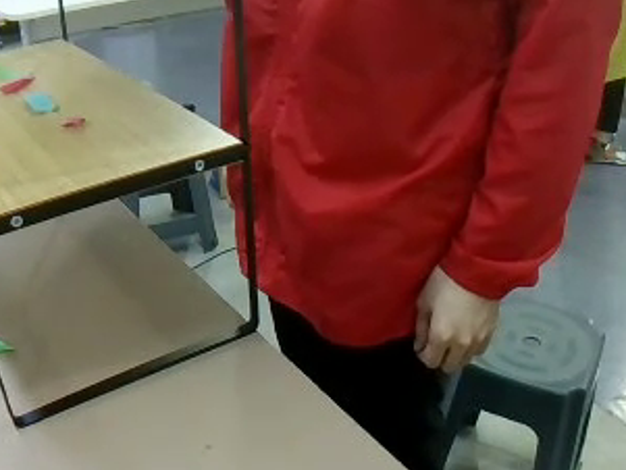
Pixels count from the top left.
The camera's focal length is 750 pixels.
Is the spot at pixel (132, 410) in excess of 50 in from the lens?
No
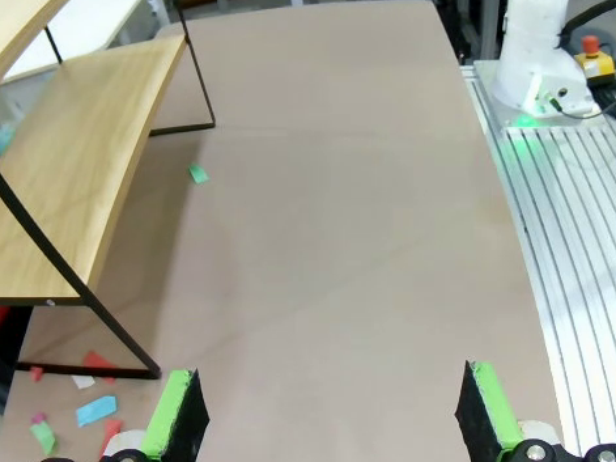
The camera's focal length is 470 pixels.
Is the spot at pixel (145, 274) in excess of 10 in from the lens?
Yes
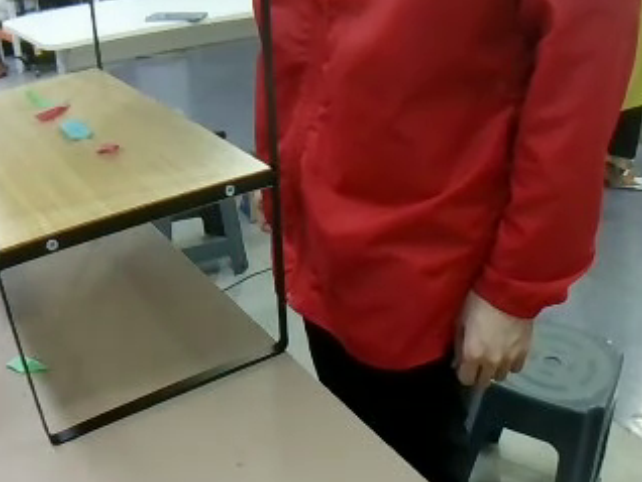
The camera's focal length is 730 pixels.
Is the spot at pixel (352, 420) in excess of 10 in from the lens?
Yes
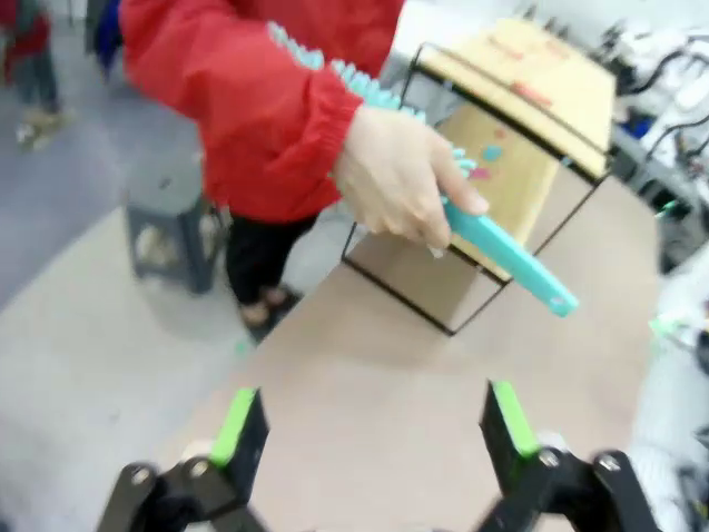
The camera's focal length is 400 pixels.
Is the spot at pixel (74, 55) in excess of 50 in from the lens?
Yes
